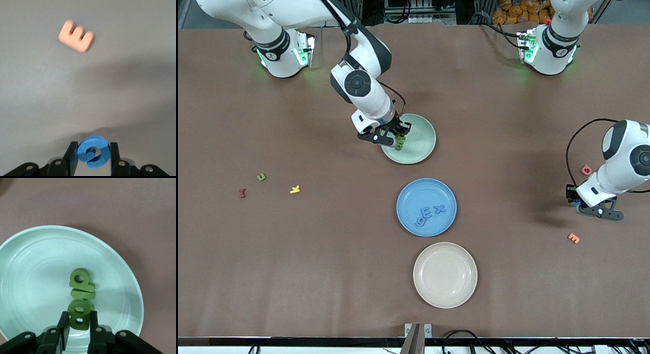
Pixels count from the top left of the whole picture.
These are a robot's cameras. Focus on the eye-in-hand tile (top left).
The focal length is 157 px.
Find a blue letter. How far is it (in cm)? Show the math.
Location: (93, 151)
Opposite edges: (82, 140), (107, 162)
Span in pixels = √((107 - 82)² + (162 - 140)²) = 33 px
Real span ≈ 3.3 cm
Depth = focal length · real span / span in pixels = 157 · 3.3 / 33 = 15.7 cm
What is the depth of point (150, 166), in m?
0.110
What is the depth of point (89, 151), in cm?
15.6
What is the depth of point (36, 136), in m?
0.177
